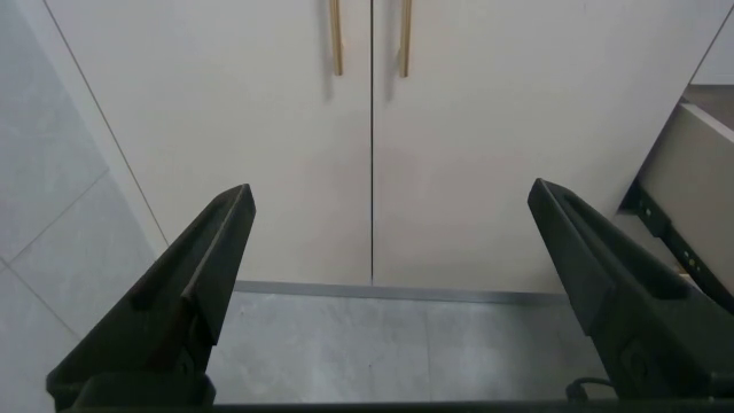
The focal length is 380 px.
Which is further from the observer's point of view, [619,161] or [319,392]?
[319,392]

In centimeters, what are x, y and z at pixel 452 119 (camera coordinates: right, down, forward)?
(11.7, -12.3, 49.8)

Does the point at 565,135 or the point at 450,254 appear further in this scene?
the point at 450,254

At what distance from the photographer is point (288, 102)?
48.8cm

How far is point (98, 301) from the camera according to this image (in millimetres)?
559

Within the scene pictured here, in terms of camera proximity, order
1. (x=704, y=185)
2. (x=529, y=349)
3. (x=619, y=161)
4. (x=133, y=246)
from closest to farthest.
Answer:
(x=704, y=185)
(x=619, y=161)
(x=133, y=246)
(x=529, y=349)

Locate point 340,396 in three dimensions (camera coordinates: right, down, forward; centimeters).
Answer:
(-5.0, 35.2, 68.6)

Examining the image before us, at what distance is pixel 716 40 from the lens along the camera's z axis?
423 mm

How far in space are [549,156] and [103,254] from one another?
0.698m

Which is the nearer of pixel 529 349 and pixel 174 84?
pixel 174 84

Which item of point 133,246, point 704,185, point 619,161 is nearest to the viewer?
point 704,185

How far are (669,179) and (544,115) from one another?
8.07 inches

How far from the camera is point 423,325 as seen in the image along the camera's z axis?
2.564ft

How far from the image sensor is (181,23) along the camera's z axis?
0.428 meters

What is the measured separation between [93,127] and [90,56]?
110 millimetres

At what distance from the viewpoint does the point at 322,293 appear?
815 mm

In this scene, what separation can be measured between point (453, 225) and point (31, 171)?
1.962 ft

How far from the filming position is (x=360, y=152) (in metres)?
0.534

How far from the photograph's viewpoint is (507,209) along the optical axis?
59.5 centimetres

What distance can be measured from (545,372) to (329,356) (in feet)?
1.415

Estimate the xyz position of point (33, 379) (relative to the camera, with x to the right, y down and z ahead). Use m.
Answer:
(-0.431, 0.219, 0.462)

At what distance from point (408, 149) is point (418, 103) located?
7.0cm

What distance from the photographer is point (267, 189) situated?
583 mm
